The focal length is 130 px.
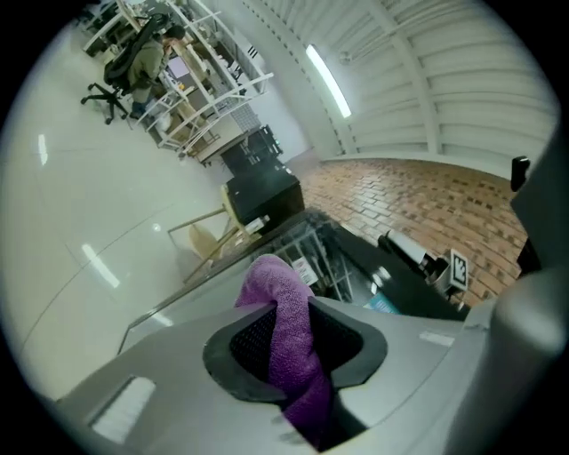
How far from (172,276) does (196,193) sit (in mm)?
1609

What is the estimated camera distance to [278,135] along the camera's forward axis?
3461 mm

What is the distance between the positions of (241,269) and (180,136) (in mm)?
2673

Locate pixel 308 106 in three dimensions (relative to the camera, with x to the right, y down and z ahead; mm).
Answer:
(397, -2522, 2181)

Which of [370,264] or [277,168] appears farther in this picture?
[277,168]

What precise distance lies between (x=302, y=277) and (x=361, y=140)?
9.202ft

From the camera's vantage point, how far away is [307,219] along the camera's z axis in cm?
32.4

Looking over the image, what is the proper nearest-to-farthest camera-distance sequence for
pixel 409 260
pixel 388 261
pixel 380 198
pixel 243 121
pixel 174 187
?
pixel 388 261 → pixel 409 260 → pixel 380 198 → pixel 174 187 → pixel 243 121

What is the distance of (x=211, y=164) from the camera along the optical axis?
136.47 inches

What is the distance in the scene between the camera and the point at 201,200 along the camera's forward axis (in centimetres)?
201.5

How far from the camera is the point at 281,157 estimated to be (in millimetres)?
3851

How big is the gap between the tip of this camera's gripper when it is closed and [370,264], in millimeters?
110

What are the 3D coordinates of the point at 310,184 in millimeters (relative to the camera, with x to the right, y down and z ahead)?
(323, -651, 1904)

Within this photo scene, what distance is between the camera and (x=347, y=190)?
1.223 metres

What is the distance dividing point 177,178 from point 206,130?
1.038 m

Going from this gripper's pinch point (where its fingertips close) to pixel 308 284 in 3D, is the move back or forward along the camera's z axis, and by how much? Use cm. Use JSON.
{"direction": "forward", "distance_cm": 7.6}

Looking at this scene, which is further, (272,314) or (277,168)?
(277,168)

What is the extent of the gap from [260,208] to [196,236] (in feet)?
2.168

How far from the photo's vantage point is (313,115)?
7.480ft

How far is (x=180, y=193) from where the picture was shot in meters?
1.523

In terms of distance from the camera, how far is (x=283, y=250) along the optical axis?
281 millimetres

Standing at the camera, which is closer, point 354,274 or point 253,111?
point 354,274

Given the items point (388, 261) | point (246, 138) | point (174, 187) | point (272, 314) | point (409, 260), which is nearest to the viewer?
point (272, 314)

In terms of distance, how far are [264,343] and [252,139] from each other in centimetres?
453.7

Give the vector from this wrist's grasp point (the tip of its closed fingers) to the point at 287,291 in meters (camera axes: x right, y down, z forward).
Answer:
(-0.009, -0.006, -0.015)

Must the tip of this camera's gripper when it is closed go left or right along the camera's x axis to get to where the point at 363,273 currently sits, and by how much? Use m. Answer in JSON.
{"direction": "right", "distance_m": 0.088}

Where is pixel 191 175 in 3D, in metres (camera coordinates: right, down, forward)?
(-1.789, -0.982, 2.069)
